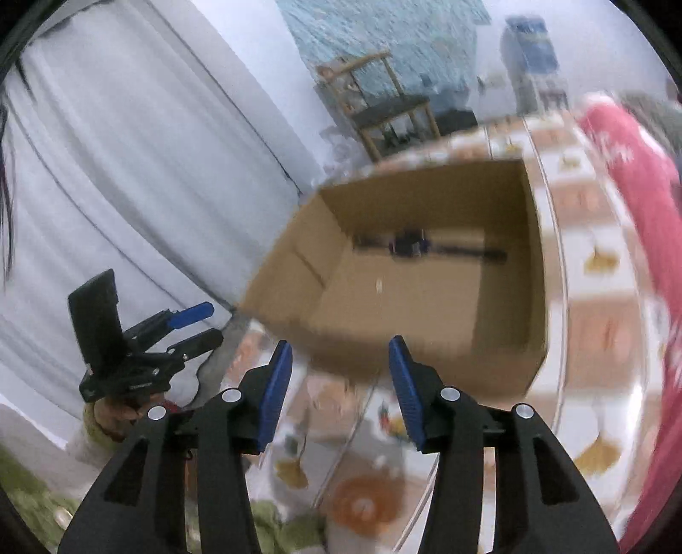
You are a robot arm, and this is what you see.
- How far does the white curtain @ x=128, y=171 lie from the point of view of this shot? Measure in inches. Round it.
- Approximately 35 inches.
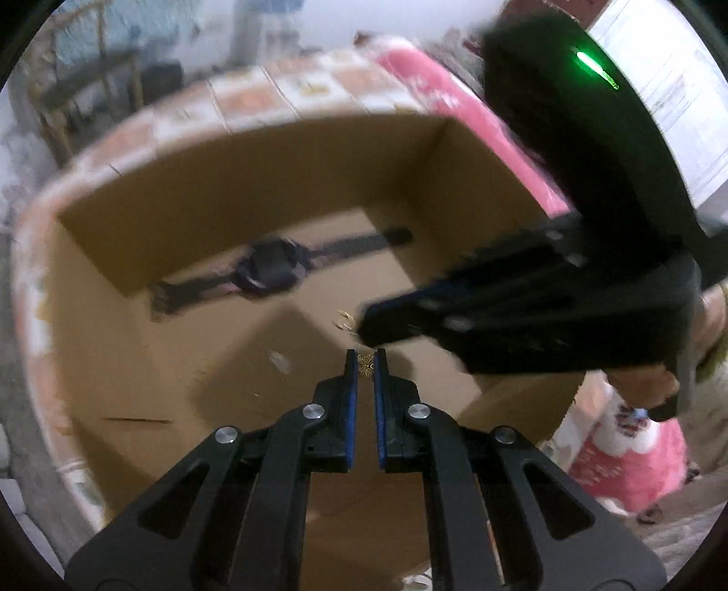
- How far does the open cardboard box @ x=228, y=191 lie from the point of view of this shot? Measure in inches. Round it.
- Approximately 6 inches.
